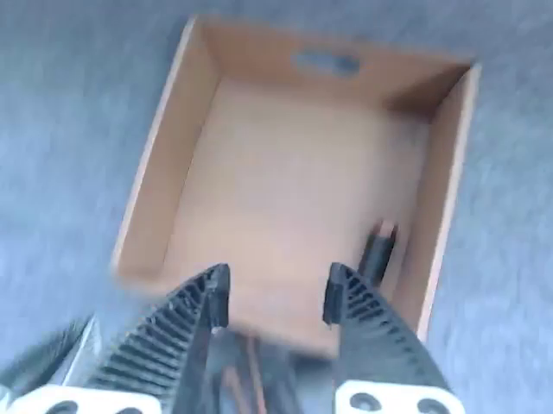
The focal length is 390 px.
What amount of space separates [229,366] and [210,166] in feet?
0.51

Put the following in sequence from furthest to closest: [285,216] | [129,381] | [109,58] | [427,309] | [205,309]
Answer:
[109,58] → [285,216] → [427,309] → [205,309] → [129,381]

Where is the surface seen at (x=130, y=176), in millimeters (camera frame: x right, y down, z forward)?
(-120, -22, 336)

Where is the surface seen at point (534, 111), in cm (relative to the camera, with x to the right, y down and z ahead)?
(19.5, -6.6, 29.0)

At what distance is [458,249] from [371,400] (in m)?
0.24

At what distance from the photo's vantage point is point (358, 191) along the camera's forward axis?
30.7 cm

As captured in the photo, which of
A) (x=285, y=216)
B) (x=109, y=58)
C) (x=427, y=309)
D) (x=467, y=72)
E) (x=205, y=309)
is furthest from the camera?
(x=109, y=58)

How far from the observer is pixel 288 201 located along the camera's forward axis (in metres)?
0.31

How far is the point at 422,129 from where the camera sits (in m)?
0.31

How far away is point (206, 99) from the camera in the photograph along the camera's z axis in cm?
33.0

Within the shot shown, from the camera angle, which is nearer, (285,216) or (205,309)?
(205,309)

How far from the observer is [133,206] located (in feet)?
0.87

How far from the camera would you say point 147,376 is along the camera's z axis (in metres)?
0.08

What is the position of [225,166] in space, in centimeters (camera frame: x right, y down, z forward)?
(-3.7, -3.0, 32.6)

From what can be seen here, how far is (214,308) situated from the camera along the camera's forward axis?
4.38 inches

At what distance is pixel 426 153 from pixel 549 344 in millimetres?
154

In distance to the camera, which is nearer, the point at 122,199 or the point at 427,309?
the point at 427,309

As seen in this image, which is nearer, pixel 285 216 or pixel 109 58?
pixel 285 216

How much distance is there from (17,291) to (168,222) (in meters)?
0.14

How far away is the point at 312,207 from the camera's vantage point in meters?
0.31

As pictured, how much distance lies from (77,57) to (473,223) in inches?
14.50

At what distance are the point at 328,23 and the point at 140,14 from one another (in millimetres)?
175

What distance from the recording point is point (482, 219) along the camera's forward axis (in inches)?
11.10
